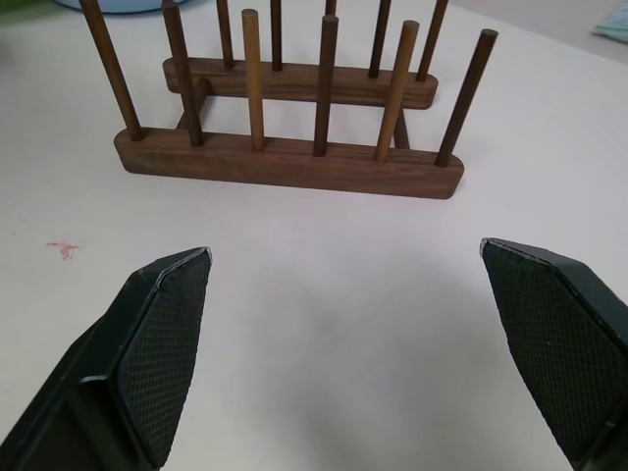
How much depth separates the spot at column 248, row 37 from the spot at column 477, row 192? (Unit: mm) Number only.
47
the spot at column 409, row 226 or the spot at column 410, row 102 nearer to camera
spot at column 409, row 226
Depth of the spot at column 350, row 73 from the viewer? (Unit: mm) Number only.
291
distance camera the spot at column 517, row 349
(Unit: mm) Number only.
86
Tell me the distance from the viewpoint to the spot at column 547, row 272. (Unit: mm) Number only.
76
